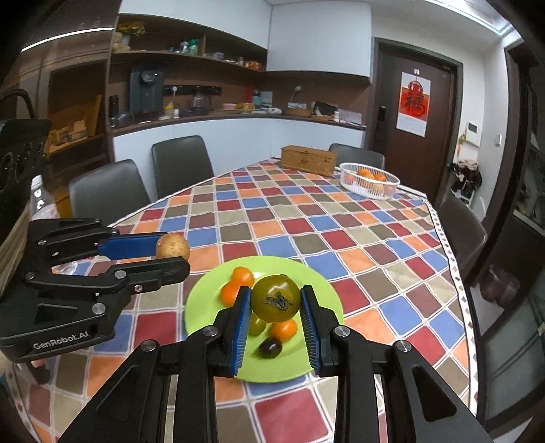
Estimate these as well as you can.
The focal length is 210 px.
the depth at the surface at [238, 383] in meters?
=> 0.195
Calculate the distance from the surface at [377, 241] to the surface at [349, 248]. (Unit: meters)
=> 0.094
Is the surface at [349, 248] at less than 0.2 meters from the camera?
=> No.
Report the depth value at the surface at [404, 245]. (Unit: meters)
=> 0.460
